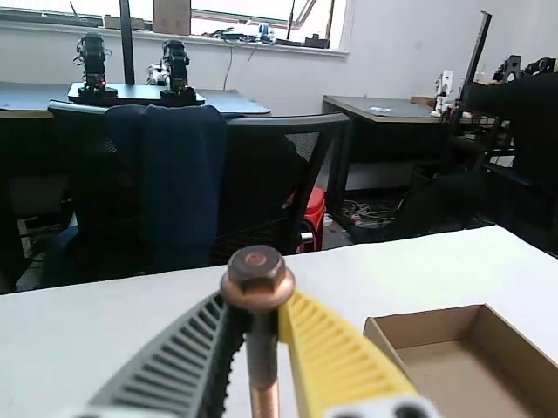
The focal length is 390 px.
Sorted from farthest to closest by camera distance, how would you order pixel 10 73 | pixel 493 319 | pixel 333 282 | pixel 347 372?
pixel 10 73
pixel 333 282
pixel 493 319
pixel 347 372

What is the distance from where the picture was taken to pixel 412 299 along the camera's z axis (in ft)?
1.718

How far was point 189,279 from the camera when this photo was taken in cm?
50.7

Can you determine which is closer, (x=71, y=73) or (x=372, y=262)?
(x=372, y=262)

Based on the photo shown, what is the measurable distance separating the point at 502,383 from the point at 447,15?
2.505 m

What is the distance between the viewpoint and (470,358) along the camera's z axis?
434 millimetres

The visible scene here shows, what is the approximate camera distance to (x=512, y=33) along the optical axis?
2.469 metres

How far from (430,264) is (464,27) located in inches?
93.23

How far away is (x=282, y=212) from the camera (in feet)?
2.769

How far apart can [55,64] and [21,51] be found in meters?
0.161

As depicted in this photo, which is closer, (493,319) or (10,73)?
(493,319)

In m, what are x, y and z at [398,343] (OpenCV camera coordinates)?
(0.130, 0.147, 0.437)

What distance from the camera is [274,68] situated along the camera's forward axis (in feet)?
7.265

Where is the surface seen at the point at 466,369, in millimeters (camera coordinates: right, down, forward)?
(196, 168, 418)

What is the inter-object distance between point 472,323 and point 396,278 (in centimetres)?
13.1

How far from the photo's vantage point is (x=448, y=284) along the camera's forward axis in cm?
56.0

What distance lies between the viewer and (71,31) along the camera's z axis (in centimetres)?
194.8

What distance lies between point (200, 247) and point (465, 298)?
0.424m

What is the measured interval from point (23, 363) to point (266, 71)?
80.85 inches

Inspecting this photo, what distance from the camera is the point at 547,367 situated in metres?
0.375

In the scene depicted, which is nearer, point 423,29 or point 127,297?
point 127,297

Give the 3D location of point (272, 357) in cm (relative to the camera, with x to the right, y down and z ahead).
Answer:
(-0.3, 4.8, 12.9)

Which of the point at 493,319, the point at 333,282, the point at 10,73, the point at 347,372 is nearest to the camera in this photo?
the point at 347,372
